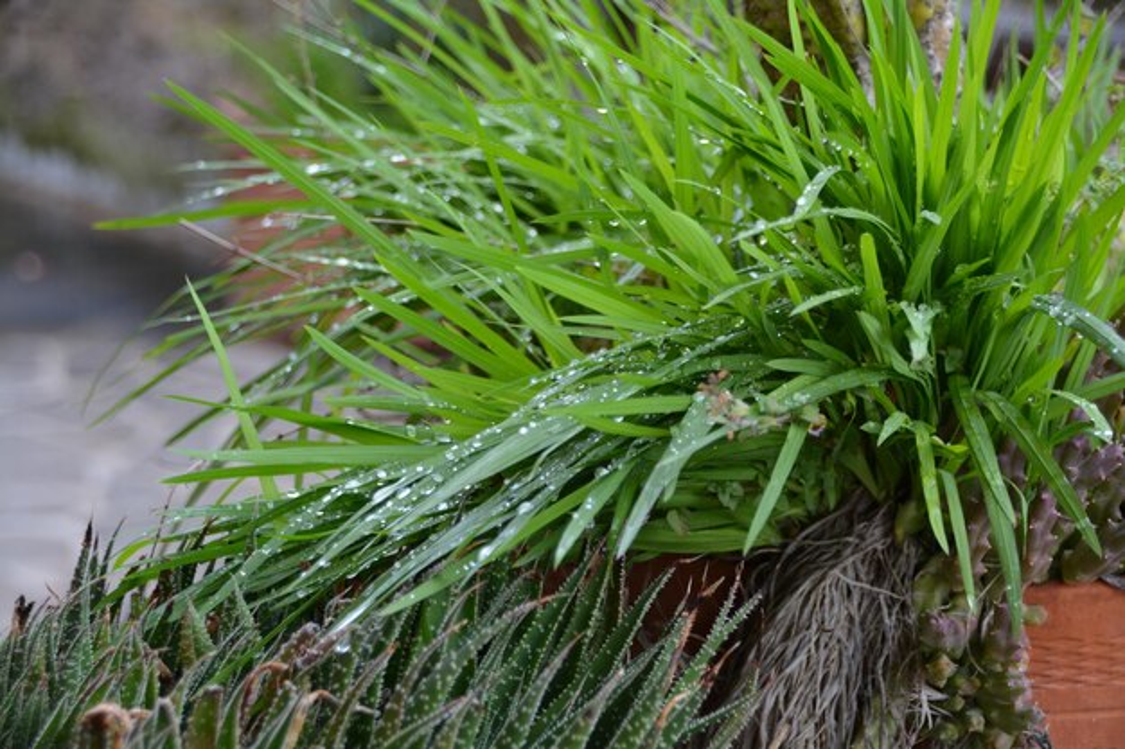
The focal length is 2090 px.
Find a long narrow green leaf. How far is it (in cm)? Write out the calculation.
Position in the image: (1043, 464)
Edges: (992, 394), (1100, 552)
Span in pixels = √((1100 − 992)² + (552 − 394)²) = 191 px
True span ≈ 10.0 cm
Distance from the camera = focal length × true span ÷ span in pixels = 2090 × 10.0 ÷ 191 = 109.4 cm
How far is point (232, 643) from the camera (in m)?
1.09
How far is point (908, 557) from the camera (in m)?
1.15
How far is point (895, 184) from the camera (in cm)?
114.9
